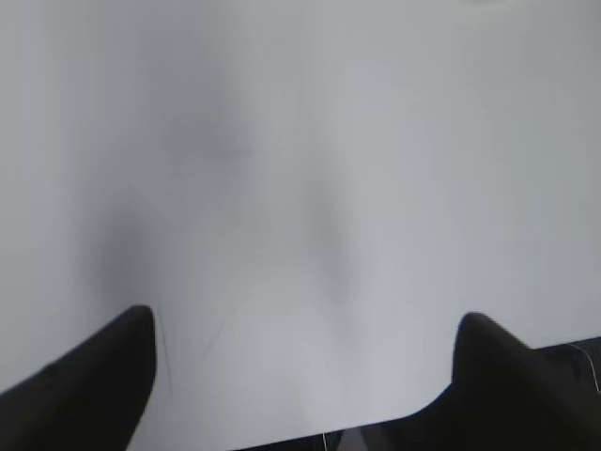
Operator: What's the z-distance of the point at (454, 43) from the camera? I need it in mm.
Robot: 299 millimeters from the camera.
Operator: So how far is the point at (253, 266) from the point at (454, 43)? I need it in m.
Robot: Close to 0.191 meters.
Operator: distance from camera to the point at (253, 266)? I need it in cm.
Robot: It's roughly 28.3 centimeters from the lens.
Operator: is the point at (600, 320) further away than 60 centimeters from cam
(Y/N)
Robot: N
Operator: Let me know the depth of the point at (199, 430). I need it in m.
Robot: Close to 0.272 meters.
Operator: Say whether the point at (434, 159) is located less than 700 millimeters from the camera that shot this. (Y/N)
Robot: Y
